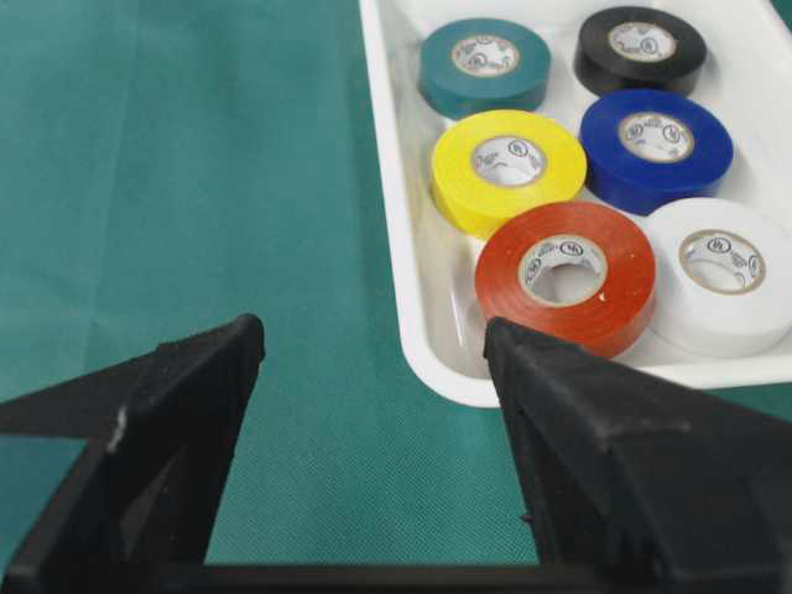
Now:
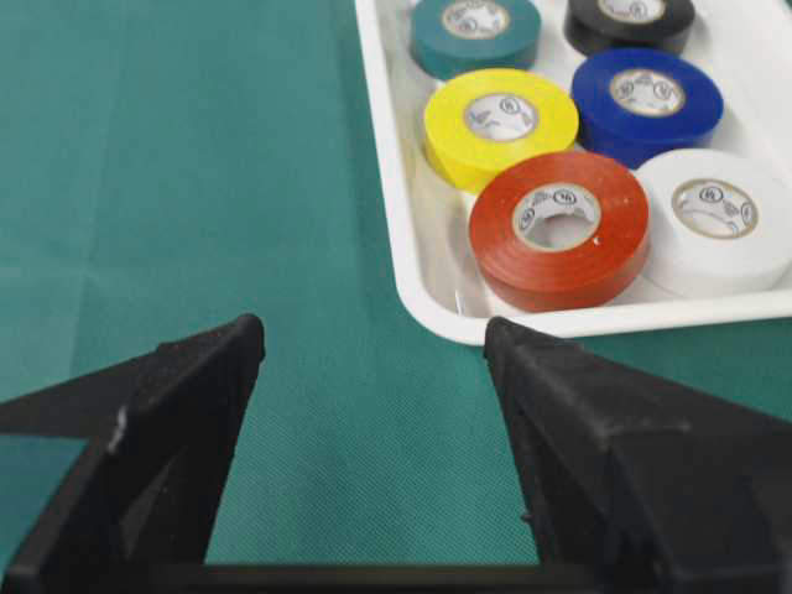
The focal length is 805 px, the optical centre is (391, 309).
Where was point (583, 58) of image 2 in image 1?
[593, 99]
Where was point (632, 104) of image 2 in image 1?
[642, 149]
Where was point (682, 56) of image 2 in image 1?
[692, 97]
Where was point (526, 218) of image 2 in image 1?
[532, 268]
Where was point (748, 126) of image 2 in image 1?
[757, 172]
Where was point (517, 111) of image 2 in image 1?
[526, 155]
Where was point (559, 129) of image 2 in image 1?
[568, 175]
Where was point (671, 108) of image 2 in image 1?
[680, 153]
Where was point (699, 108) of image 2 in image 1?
[709, 153]
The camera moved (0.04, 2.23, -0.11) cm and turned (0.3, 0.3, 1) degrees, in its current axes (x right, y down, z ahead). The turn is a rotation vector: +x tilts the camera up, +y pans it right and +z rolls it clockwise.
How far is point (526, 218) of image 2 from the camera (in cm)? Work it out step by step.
Match in image 1: (532, 268)
Lens distortion: small
Without the rotation = (532, 268) rotated by (-0.3, -0.3, -1) degrees = (527, 270)
Disparity in y = 270 - 218 = 52 px
Pixels from centre = 270 - 309 = -39 px
Depth = (focal length * move down - pixels from centre * move ahead) / disparity = (805 * 2.23 - (-39) * (-0.11)) / 52 = (1795.15 - 4.29) / 52 = 1790.86 / 52 = 34.4 cm
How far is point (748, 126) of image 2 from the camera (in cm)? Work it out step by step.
Match in image 1: (757, 172)
Lens distortion: small
Without the rotation = (757, 172) rotated by (-0.3, -0.3, -1) degrees = (749, 170)
Disparity in y = 170 - 126 = 44 px
Pixels from centre = 170 - 309 = -139 px
Depth = (focal length * move down - pixels from centre * move ahead) / disparity = (805 * 2.23 - (-139) * (-0.11)) / 44 = (1795.15 - 15.29) / 44 = 1779.86 / 44 = 40.5 cm
